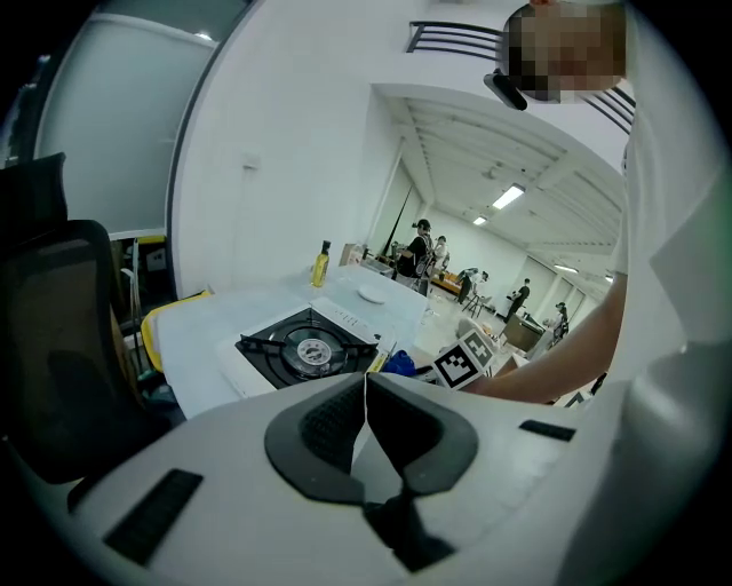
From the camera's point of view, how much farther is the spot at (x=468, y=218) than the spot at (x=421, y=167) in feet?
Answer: 4.8
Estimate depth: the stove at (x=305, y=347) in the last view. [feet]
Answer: 1.1
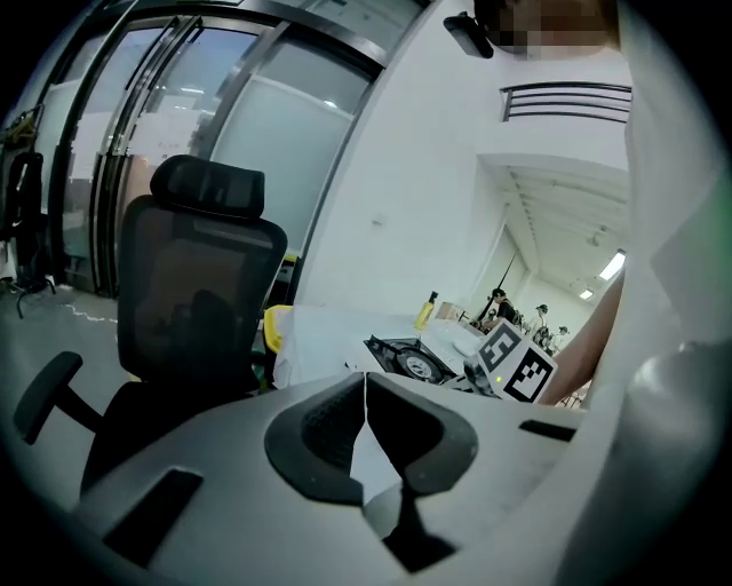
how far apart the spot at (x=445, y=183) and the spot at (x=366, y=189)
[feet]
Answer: 2.7
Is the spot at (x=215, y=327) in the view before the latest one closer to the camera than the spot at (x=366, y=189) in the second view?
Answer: yes
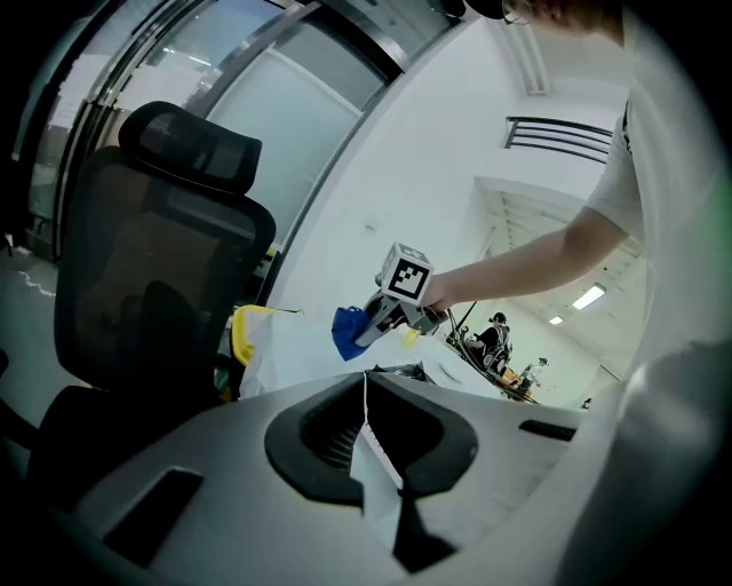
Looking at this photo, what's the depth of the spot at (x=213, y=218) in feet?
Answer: 0.9
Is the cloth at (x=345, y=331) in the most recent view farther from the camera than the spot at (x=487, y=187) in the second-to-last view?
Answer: no
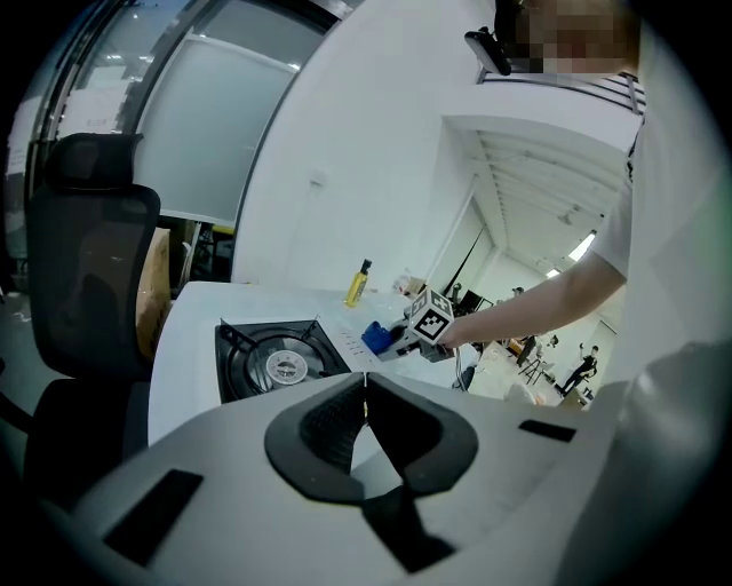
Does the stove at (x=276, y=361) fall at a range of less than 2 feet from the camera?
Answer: yes
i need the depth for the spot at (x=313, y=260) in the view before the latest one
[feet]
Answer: 3.5
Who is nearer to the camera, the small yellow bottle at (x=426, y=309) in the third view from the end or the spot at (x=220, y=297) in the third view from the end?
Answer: spot at (x=220, y=297) in the third view from the end
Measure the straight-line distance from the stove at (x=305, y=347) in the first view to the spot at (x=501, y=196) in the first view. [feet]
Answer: 10.7
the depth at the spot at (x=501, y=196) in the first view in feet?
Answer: 6.8
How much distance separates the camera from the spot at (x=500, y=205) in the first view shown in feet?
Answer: 7.8
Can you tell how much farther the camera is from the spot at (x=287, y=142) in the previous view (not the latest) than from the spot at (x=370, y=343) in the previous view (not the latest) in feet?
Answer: 1.9
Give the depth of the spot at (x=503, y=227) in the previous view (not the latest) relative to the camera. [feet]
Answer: 7.2
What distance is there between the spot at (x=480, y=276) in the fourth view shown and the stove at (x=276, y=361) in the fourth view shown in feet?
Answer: 18.5
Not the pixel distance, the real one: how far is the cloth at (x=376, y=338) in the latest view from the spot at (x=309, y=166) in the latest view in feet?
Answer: 3.5
